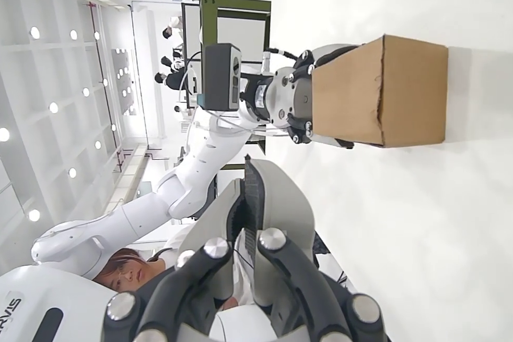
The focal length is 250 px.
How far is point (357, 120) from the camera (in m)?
0.20
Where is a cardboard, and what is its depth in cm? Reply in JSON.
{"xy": [383, 93], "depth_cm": 18.1}
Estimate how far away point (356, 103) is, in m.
0.20
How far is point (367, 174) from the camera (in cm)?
31.7
